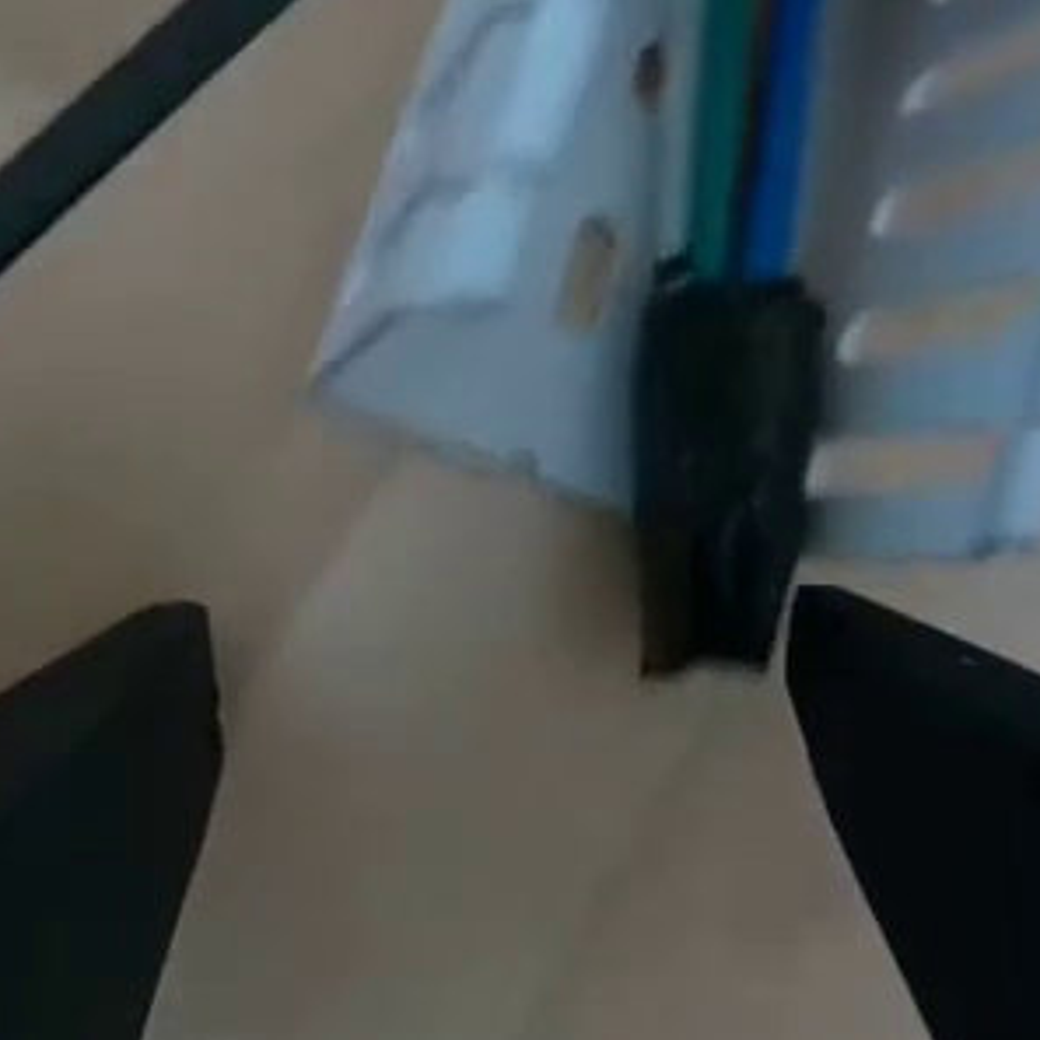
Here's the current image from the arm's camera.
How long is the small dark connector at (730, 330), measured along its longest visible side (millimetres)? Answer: approx. 36 millimetres
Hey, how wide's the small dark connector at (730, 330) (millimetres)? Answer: approx. 15 millimetres
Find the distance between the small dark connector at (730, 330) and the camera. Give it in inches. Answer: approx. 4.1 inches
